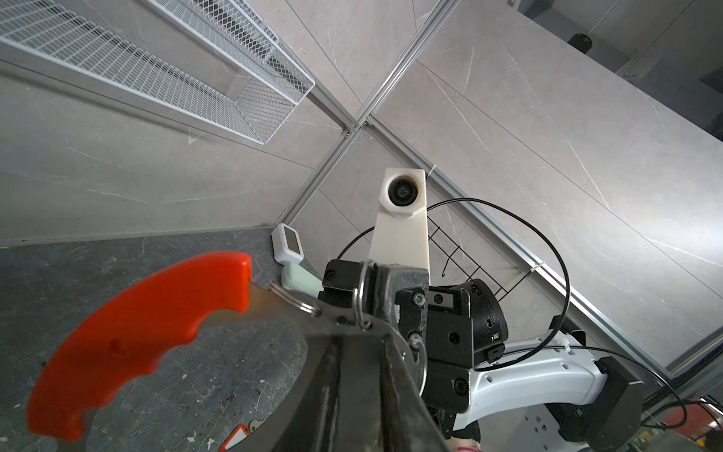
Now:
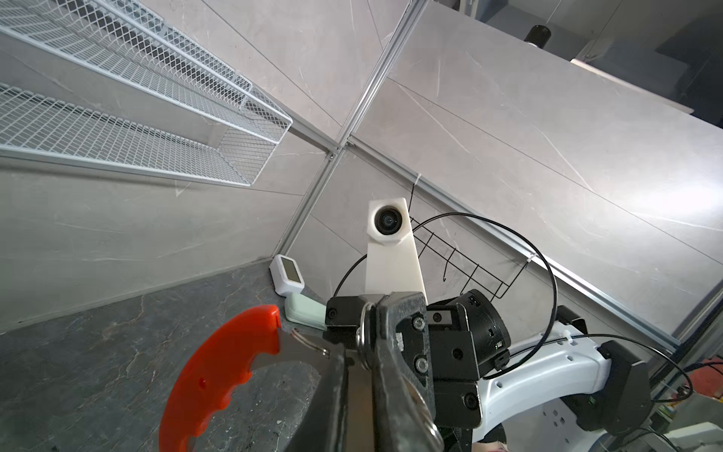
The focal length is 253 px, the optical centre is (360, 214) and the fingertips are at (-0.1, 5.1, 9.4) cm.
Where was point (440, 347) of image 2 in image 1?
[437, 328]
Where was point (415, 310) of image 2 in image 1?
[417, 285]
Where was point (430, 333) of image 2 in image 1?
[429, 311]
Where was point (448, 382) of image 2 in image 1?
[439, 364]
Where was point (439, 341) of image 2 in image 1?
[437, 322]
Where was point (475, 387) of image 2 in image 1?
[467, 373]
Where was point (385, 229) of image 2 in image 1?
[398, 200]
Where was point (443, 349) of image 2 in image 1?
[440, 331]
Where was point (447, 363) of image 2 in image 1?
[441, 345]
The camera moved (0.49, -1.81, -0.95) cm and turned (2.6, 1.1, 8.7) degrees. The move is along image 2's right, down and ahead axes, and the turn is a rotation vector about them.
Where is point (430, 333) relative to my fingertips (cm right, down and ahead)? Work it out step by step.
Match in image 1: (429, 311)
Lens distortion: small
Without the rotation = (429, 311) rotated by (-2.6, -1.1, -8.7) degrees = (440, 312)
Parallax in y = 312 - 333 = -21 px
Pixels from centre = 312 - 214 = 98 px
Depth = (focal length * move down - pixels from centre * move ahead) / parallax = (253 * (-1.81) - 98 * (-0.95)) / (-21) = (-457.93 - (-93.1)) / (-21) = -364.83 / (-21) = 17.4 cm
Right of the camera ~ 4.8 cm
Down from the camera ~ 7.6 cm
Offset = (right, down, depth) - fingertips = (4.8, 7.6, 17.4) - (-0.1, 5.1, 9.4) = (4.9, 2.5, 8.0) cm
Between the fingers? no
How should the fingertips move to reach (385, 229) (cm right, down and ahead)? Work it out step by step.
Match in image 1: (398, 200)
Lens distortion: small
Without the rotation = (398, 200) rotated by (-2.6, -1.1, -8.7) degrees = (391, 206)
Parallax in y = 206 - 229 = -23 px
Pixels from centre = 206 - 214 = -8 px
Depth = (focal length * move down - pixels from centre * move ahead) / parallax = (253 * (-1.81) - (-8) * (-0.95)) / (-23) = (-457.93 - 7.6) / (-23) = -465.53 / (-23) = 20.2 cm
Right of the camera = (x - centre x) * depth / focal length = (385 - 360) * 20.2 / 253 = 2.0 cm
Down from the camera = (y - centre y) * depth / focal length = (229 - 214) * 20.2 / 253 = 1.2 cm
Offset = (right, down, depth) - fingertips = (2.0, 1.2, 20.2) - (-0.1, 5.1, 9.4) = (2.1, -3.9, 10.8) cm
Between the fingers? no
